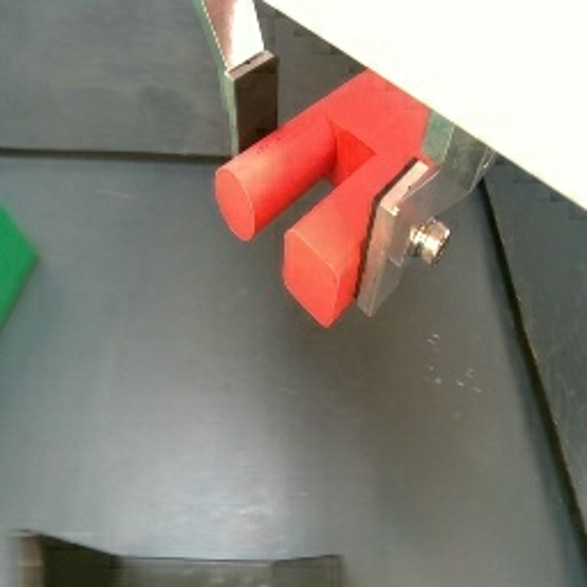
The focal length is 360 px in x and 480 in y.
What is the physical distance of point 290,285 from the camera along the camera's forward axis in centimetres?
14.6

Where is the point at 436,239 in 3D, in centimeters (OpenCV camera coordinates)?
(4.8, -1.4, 11.5)

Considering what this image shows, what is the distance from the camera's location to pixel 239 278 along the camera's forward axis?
240mm

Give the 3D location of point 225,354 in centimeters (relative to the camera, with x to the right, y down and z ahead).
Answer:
(-3.7, 2.7, 21.8)

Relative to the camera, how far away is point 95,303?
0.763 feet

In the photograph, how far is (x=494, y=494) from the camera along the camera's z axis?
0.605 ft

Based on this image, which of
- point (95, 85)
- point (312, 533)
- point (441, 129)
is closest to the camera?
point (441, 129)

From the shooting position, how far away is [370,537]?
17.6 cm

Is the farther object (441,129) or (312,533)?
(312,533)

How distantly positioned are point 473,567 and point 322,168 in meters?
0.161

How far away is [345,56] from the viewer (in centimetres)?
26.0

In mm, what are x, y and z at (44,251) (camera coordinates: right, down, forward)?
(-170, -24, 250)

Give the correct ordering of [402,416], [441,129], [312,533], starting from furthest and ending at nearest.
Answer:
[402,416] → [312,533] → [441,129]

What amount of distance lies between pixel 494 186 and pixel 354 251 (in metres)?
0.185

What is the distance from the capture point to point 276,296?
23.5cm

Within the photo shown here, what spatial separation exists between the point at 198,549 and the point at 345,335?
119 mm

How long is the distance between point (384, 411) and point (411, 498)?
0.119ft

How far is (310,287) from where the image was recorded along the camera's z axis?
0.137 metres

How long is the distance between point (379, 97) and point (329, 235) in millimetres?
82

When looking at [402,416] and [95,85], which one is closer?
[402,416]

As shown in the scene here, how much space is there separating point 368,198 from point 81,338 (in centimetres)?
18.5

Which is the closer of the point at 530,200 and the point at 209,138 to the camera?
the point at 530,200

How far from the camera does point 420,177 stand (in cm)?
11.4
